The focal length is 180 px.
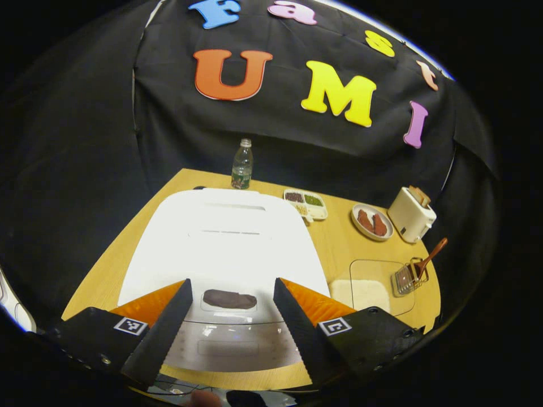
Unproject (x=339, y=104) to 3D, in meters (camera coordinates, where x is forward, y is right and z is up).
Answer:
(0.595, 0.298, 0.447)

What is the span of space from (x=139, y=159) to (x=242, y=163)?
0.56 meters

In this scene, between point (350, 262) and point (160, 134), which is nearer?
point (350, 262)

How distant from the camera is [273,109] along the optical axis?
1.990 feet

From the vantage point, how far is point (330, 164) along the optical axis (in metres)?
0.76

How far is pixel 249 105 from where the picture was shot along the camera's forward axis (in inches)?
23.20

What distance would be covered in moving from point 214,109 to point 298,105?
12.80 inches

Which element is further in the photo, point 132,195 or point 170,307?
point 132,195

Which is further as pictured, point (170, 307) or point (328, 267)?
point (328, 267)

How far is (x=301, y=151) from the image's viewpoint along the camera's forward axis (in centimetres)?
71.4

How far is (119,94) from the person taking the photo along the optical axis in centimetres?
38.0

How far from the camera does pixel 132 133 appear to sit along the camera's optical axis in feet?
1.78

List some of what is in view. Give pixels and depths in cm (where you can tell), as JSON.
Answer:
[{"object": "wire chopstick holder", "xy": [405, 278]}, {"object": "wooden table", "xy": [336, 249], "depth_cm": 45.6}, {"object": "wooden spoon", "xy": [431, 255]}, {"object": "white toaster", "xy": [411, 213]}, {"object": "white rice cooker", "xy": [218, 237]}, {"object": "water bottle", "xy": [242, 165]}]

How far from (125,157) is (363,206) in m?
1.02

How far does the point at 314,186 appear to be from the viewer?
0.82m

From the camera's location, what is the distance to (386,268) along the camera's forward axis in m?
0.43

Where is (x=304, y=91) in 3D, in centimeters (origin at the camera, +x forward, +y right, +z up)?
(56.5, 15.1, 48.3)

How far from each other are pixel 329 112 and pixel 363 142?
0.22 meters
